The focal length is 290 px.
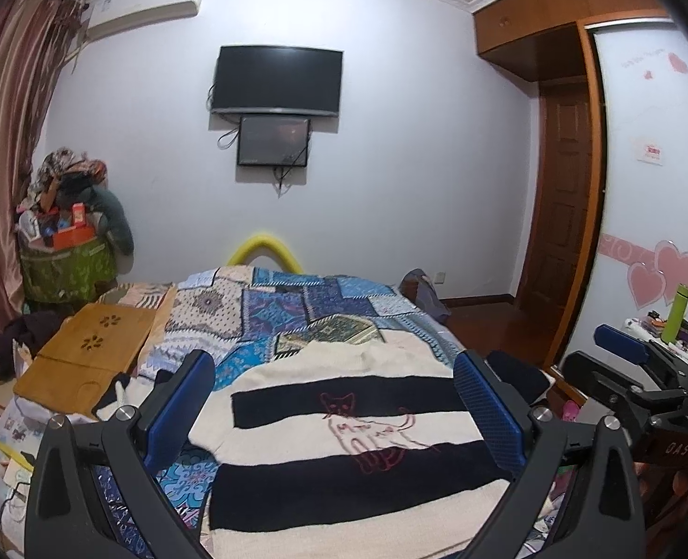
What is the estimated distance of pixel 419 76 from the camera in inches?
59.93

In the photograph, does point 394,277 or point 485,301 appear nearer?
point 394,277

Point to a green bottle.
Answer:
(677,316)

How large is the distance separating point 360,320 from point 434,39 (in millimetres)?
2030

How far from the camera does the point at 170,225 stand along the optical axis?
57.95 inches

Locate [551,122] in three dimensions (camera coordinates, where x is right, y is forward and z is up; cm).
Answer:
(171.2, 162.2, 126.0)

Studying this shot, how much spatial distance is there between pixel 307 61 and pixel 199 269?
1.410 meters

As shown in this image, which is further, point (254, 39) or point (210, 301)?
point (254, 39)

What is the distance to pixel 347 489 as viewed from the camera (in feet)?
0.799

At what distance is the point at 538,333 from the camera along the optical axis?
72.07 inches

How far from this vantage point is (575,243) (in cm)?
159.1

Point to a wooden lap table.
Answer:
(85, 348)

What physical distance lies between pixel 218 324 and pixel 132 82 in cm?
165.5

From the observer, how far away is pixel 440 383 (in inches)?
19.36

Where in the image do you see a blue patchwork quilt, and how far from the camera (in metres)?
(286, 306), 0.865 metres

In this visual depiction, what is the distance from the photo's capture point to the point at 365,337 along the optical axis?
62.8cm

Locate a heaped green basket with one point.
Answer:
(66, 264)

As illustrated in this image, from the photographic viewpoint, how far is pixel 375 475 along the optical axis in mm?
260

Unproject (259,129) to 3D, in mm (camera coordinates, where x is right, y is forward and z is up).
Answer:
(-456, 1364, 814)

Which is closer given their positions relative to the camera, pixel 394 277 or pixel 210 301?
pixel 210 301

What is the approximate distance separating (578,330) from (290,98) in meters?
1.994
